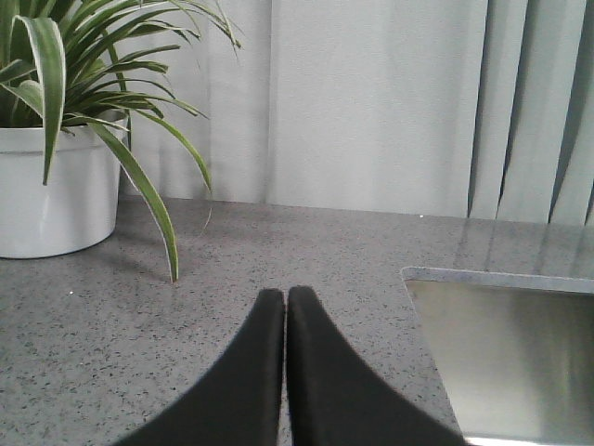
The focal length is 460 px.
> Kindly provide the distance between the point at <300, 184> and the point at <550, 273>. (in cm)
32.5 centimeters
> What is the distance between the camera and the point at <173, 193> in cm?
68.0 centimeters
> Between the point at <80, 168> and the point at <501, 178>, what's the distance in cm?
52.7 centimeters
